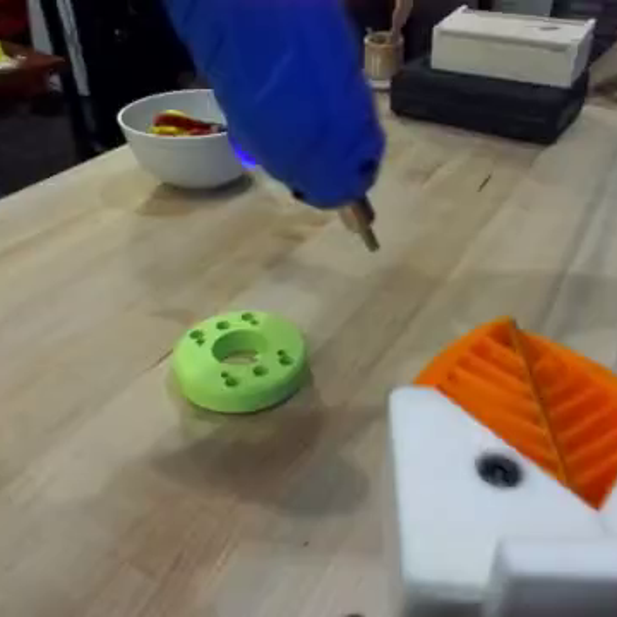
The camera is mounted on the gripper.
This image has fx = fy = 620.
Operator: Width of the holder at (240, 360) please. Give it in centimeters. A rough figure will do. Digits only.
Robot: 9
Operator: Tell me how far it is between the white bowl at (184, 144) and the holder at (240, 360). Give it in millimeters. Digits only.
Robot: 260
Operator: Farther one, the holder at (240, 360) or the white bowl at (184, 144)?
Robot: white bowl
